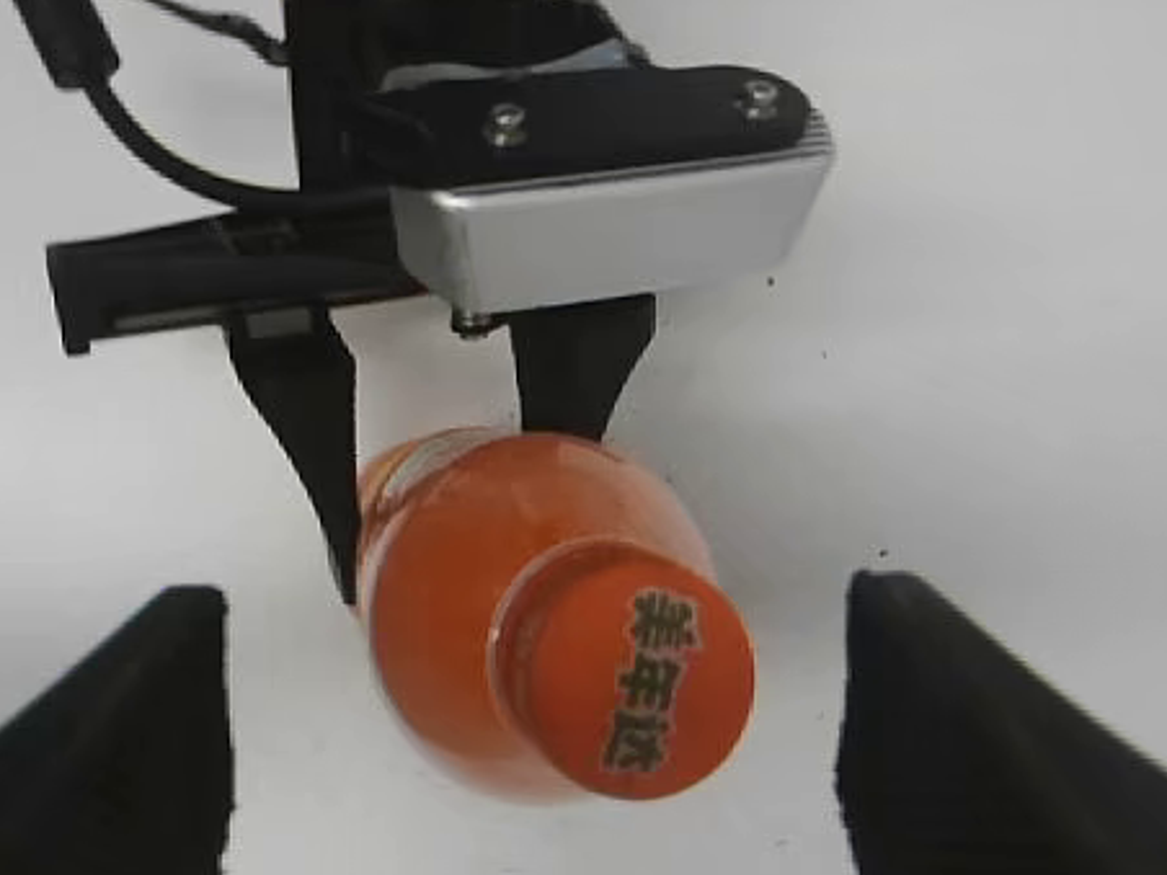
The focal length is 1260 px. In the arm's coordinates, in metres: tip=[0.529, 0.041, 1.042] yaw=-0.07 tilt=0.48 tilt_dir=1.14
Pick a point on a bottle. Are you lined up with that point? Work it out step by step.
Bottle: at (561, 649)
Going straight down, the gripper lands at: (482, 620)
Error right in the picture ≈ 0.007 m
Error up in the picture ≈ -0.002 m
Picture right, in the arm's axes = (cos(yaw), sin(yaw)) = (cos(-0.07), sin(-0.07)) = (0.998, -0.070)
Picture up, in the arm's axes = (-sin(yaw), cos(yaw)) = (0.070, 0.998)
Move = error right × picture right + error up × picture up = 0.007 × (0.998, -0.070) + (-0.002) × (0.070, 0.998) = (0.007, -0.002) m
Target = tip + move = (0.529, 0.041) + (0.007, -0.002) = (0.536, 0.039) m
Length of the move = √(0.007² + (-0.002)²) = 0.007 m
Lined up (within 0.02 m)? 0.007 < 0.02, so yes
